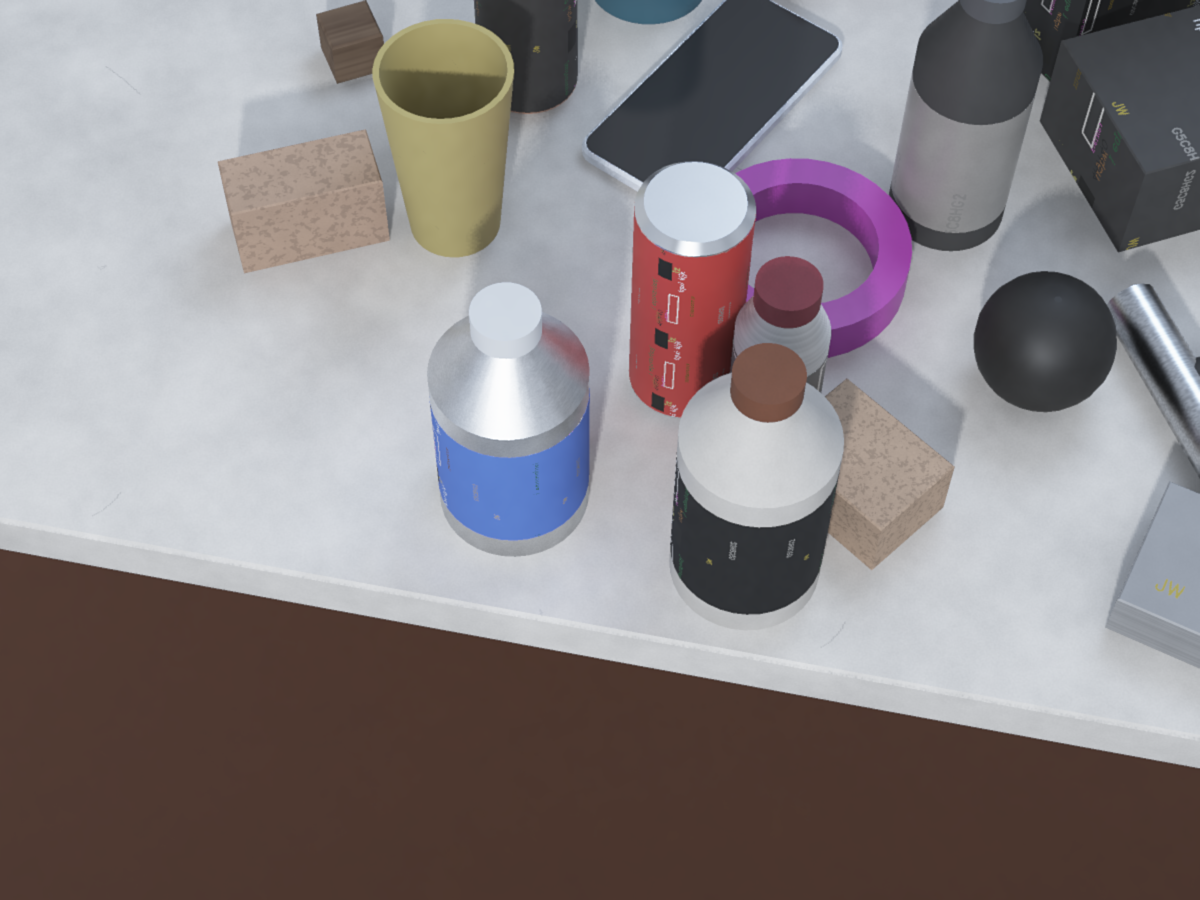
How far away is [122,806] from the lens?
6.179 feet

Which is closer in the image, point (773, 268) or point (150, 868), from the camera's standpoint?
point (773, 268)

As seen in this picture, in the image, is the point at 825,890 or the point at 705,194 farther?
the point at 825,890

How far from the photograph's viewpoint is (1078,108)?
1.064 meters

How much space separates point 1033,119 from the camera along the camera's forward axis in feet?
3.655

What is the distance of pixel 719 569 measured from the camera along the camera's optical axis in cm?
90.8

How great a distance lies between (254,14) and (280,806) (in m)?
0.927

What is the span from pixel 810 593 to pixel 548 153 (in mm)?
292

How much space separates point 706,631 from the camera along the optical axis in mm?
947

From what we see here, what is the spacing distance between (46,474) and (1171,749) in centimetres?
53.2

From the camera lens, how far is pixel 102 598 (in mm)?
1998

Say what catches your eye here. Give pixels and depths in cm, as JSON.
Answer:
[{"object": "box", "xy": [882, 478], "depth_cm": 94.8}, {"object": "can", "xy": [687, 280], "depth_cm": 91.3}]

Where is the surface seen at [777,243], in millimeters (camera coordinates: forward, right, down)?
(1068, 90, -105)

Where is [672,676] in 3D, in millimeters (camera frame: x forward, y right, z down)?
(1957, 68, 211)

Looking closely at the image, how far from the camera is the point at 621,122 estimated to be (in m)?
1.100

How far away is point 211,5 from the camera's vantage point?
115.5 centimetres

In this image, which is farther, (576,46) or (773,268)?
(576,46)

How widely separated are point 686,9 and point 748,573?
1.260 feet
